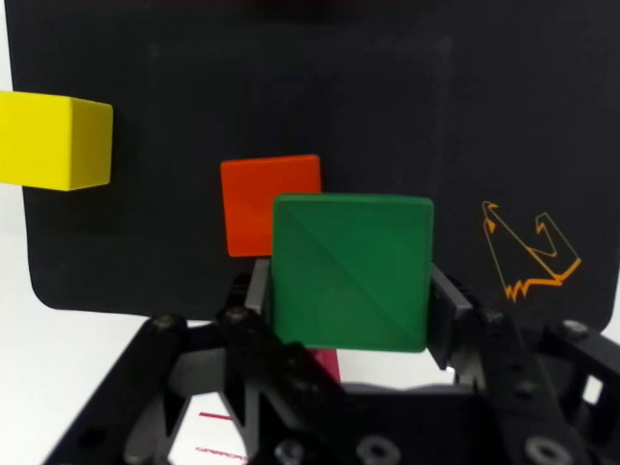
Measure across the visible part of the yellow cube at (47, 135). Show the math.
Actual span ~ 4.9 cm
Edges: (45, 189), (50, 94)
Span in the image = sqrt((50 - 45)**2 + (189 - 94)**2) = 95 px
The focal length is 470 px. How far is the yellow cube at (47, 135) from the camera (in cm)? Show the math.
Distance from the camera = focal length * actual span / span in the image = 470 * 4.9 / 95 = 24.2 cm
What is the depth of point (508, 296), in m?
0.285
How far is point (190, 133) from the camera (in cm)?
29.0
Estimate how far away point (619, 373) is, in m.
0.104
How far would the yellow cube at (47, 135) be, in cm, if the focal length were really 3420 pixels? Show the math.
Distance from the camera = focal length * actual span / span in the image = 3420 * 4.9 / 95 = 176.4 cm
